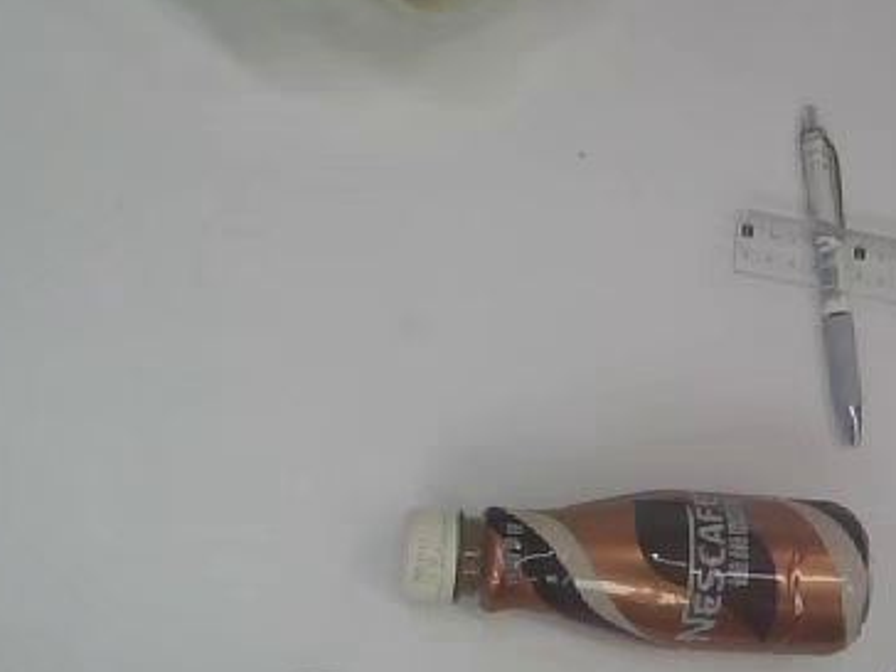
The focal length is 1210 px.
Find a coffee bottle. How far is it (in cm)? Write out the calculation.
Location: (673, 572)
Endpoints: (405, 555), (870, 580)
Apparent span = sqrt((870 - 405)^2 + (580 - 555)^2) = 466 px
Actual span ≈ 16.2 cm
Depth = focal length * actual span / apparent span = 1210 * 16.2 / 466 = 42.1 cm
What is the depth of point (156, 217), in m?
0.453
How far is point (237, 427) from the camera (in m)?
0.443
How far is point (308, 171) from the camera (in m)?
0.470
